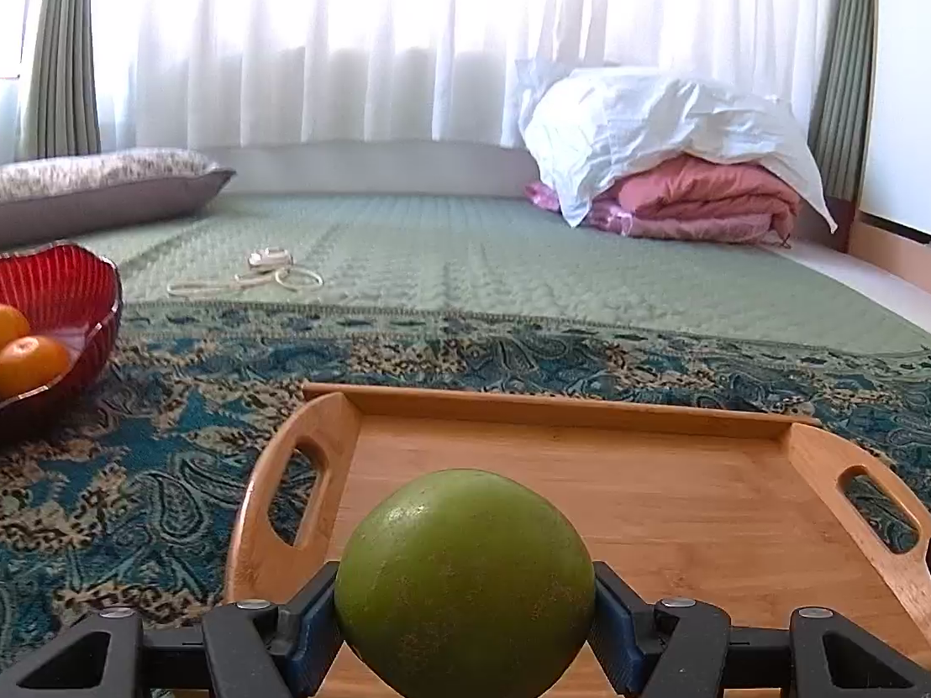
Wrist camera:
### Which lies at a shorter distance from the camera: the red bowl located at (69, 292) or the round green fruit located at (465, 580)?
the round green fruit

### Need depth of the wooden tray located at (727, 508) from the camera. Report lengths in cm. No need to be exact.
~34 cm

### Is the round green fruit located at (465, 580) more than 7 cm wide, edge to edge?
no

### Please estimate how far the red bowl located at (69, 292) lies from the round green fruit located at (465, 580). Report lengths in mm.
~509 mm

